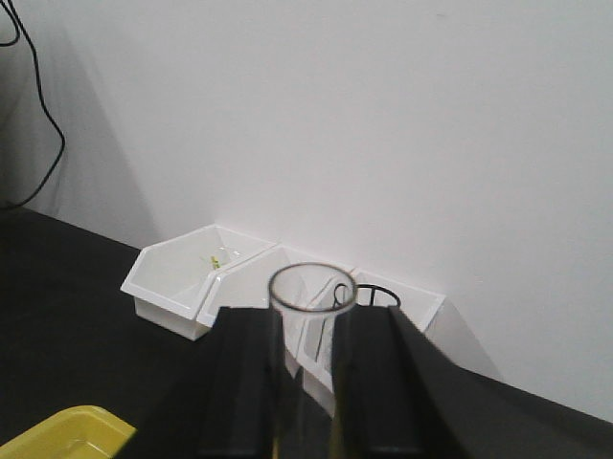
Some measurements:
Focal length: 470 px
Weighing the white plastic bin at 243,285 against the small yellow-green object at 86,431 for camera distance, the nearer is the small yellow-green object.
